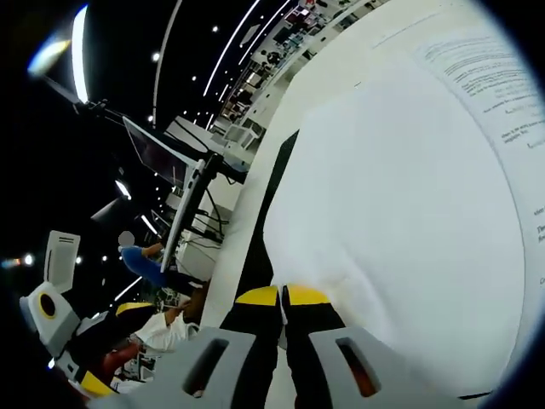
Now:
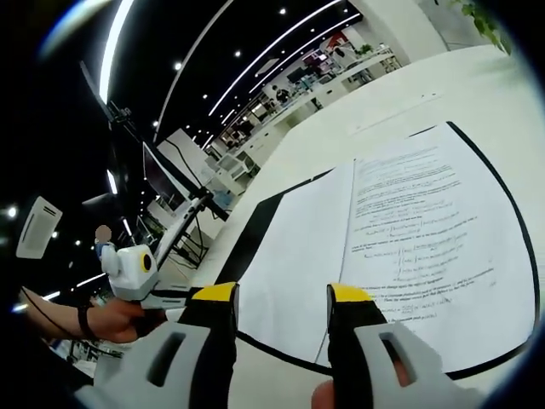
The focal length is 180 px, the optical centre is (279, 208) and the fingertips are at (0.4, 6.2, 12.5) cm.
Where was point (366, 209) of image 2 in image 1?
[477, 84]
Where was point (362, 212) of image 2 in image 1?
[475, 88]
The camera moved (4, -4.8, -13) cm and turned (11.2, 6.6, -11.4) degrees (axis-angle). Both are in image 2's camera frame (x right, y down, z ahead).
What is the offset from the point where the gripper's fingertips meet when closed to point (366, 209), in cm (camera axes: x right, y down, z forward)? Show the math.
Match in image 1: (477, 84)
Lens distortion: too large to triangulate
Estimated depth ~ 19.8 cm
Right of the camera ~ 10.4 cm
Down from the camera ~ 0.1 cm
Offset = (right, down, depth) - fingertips = (10.4, 0.1, 19.8) - (0.4, 6.2, 12.5) = (10.0, -6.1, 7.3) cm
Is that point where the fingertips would close? no
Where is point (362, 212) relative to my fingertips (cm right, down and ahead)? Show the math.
Match in image 1: (475, 88)
Lens distortion: too large to triangulate
Estimated depth ~ 19.9 cm
Right of the camera ~ 9.9 cm
Down from the camera ~ 0.5 cm
Offset = (right, down, depth) - fingertips = (9.9, 0.5, 19.9) - (0.4, 6.2, 12.5) = (9.5, -5.7, 7.4) cm
Is that point where the fingertips would close? no
